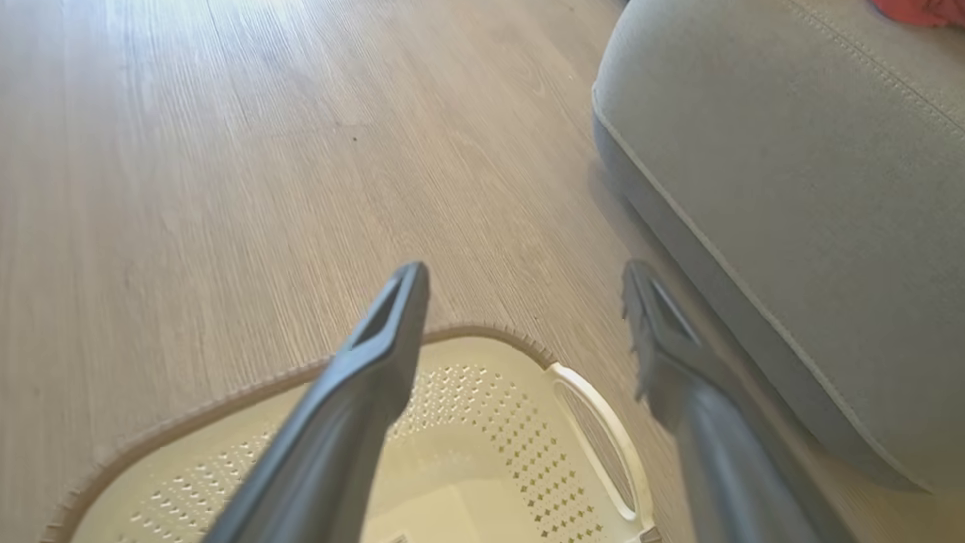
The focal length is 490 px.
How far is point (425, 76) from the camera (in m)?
0.759
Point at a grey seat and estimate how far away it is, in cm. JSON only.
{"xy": [906, 194], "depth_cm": 35.7}
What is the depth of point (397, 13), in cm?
85.1
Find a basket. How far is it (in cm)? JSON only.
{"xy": [497, 509], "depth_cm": 39.0}
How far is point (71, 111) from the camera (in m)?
0.547
